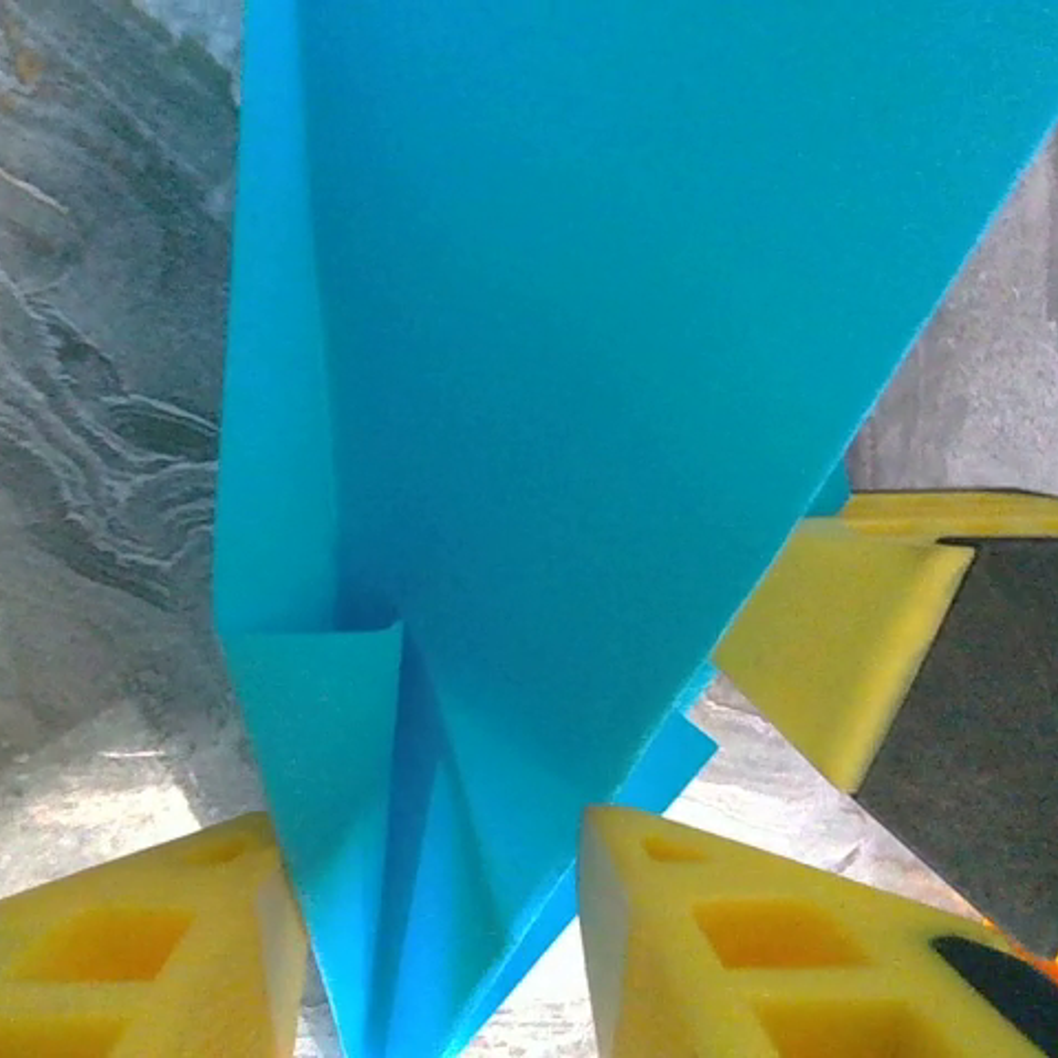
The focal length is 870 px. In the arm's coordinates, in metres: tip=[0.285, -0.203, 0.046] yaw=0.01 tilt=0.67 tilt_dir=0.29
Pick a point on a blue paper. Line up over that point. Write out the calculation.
Blue paper: pixel (589, 274)
Going straight down, the gripper lands at: (418, 838)
Offset right in the picture: about 0.010 m
Offset up in the picture: about 0.059 m
Picture right, in the arm's axes = (cos(yaw), sin(yaw)) = (cos(0.01), sin(0.01)) = (1.000, 0.010)
Picture up, in the arm's axes = (-sin(yaw), cos(yaw)) = (-0.010, 1.000)
Move = offset right * picture right + offset up * picture up = 0.010 * (1.000, 0.010) + 0.059 * (-0.010, 1.000) = (0.009, 0.059) m
Goal = tip + move = (0.285, -0.203) + (0.009, 0.059) = (0.294, -0.144) m
Distance to move = sqrt(0.009^2 + 0.059^2) = 0.060 m
Lined up before the move (within 0.02 m)? 0.060 >= 0.02, so no
